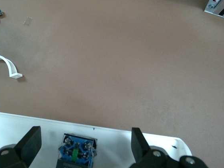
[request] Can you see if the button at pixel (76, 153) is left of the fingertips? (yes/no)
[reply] Yes.
